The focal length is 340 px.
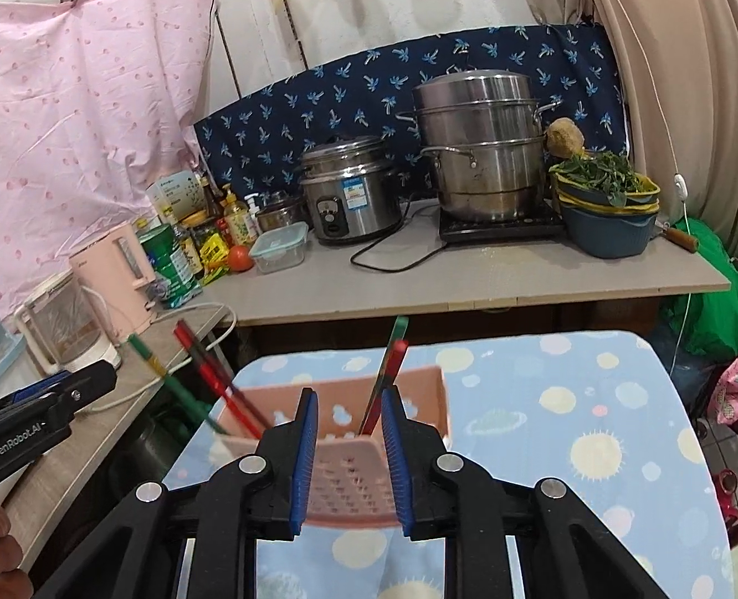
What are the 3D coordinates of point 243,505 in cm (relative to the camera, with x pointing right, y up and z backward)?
(-2.6, -4.4, -6.0)

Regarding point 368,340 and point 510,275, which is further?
point 368,340

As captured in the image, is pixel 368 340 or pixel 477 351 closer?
pixel 477 351

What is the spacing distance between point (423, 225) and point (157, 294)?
0.73 m

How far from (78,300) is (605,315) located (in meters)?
1.12

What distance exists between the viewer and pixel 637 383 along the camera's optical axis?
1.094 feet

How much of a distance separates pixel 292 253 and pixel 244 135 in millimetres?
586

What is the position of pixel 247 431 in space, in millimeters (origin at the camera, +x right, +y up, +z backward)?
(-108, -118, -278)

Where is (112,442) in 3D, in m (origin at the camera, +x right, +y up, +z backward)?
(-0.381, -0.211, -0.373)

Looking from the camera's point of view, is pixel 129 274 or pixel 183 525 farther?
pixel 129 274

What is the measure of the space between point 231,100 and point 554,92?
112.6cm

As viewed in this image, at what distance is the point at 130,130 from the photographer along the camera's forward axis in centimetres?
79.5

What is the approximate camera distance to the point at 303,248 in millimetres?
852

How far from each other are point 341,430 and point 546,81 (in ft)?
3.48

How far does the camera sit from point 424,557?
0.24m

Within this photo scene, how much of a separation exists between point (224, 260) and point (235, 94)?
2.277 feet

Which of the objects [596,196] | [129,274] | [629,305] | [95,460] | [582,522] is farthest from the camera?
[129,274]

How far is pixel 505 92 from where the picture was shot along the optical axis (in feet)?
1.78

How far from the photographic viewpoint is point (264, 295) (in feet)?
2.44

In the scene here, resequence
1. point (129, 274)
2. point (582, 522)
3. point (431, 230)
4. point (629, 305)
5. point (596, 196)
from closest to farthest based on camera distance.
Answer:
point (582, 522) → point (596, 196) → point (629, 305) → point (129, 274) → point (431, 230)

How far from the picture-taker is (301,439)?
0.09 meters

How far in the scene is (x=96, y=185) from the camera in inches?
27.24

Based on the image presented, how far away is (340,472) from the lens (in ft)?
0.78
